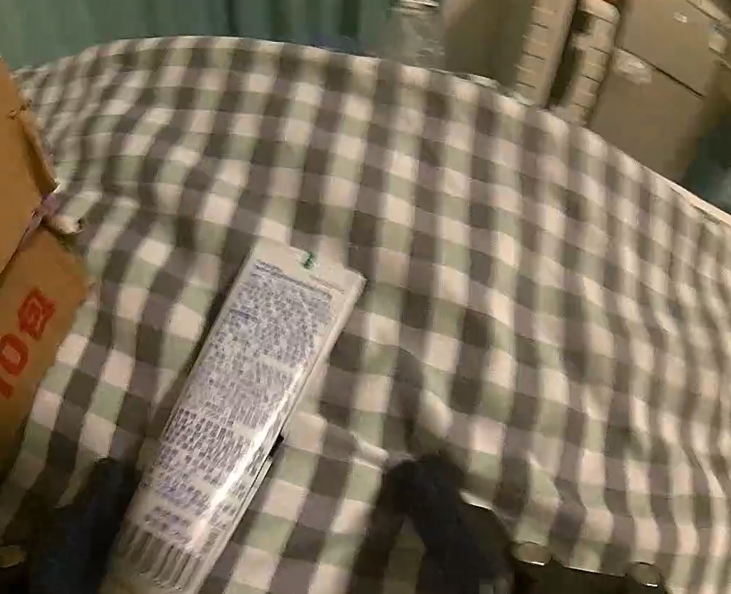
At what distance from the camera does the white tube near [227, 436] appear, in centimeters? 9.4 cm
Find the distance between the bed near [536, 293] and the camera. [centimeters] 13.7 cm
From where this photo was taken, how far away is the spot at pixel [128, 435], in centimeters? 9.4 cm
